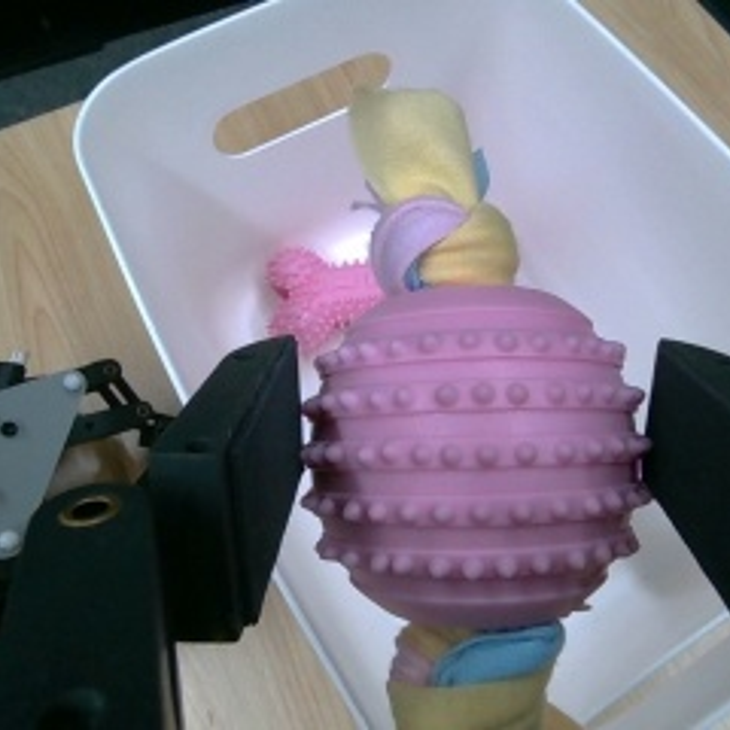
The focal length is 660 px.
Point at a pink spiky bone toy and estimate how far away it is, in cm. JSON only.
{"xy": [472, 448], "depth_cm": 8.5}
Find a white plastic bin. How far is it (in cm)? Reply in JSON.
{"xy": [667, 244], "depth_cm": 25.2}
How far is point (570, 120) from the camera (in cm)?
26.6
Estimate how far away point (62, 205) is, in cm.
37.7
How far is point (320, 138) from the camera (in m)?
0.30
